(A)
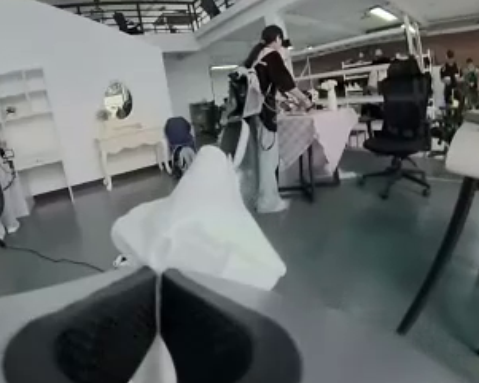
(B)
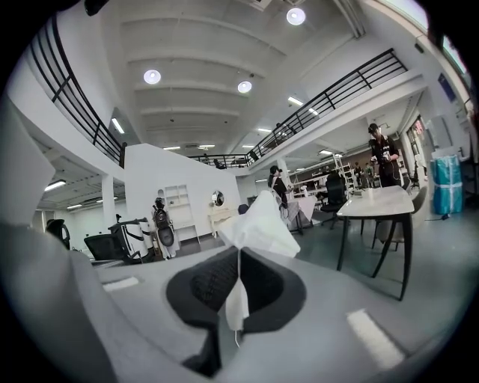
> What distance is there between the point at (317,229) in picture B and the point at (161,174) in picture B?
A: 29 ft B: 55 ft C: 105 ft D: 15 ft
D
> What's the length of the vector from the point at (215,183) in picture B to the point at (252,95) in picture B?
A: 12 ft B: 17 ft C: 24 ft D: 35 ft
B
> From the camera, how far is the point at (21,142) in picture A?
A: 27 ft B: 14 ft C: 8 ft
C
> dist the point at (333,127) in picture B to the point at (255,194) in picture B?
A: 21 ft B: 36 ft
A
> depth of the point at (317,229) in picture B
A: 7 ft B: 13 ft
A
